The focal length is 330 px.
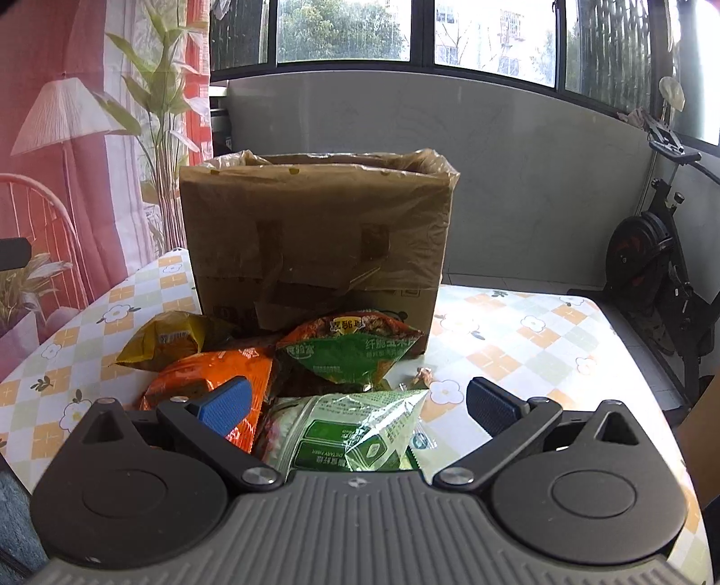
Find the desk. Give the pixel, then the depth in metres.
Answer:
(540, 342), 0.429 metres

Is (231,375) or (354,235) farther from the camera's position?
(354,235)

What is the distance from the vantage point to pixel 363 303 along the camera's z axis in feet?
1.221

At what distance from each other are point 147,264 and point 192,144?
340mm

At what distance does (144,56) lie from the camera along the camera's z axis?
1.594 feet

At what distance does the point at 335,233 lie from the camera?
0.334 meters

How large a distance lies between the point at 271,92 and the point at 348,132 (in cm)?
42.2

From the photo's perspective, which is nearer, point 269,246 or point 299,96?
point 269,246

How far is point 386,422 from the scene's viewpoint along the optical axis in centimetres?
21.8

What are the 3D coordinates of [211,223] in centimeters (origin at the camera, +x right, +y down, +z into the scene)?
(-16.1, -8.2, 34.2)

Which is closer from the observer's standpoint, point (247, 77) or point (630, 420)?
point (630, 420)

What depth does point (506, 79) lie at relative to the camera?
1.270 metres

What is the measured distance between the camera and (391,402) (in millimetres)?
232

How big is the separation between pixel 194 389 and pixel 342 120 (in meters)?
1.443

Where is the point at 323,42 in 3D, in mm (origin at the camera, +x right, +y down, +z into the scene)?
(-166, -1250, 1291)

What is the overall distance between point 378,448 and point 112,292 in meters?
0.599

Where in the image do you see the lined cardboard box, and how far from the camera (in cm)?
(315,234), 33.7 cm

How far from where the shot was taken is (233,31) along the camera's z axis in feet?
4.224

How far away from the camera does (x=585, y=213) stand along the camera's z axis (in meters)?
1.445
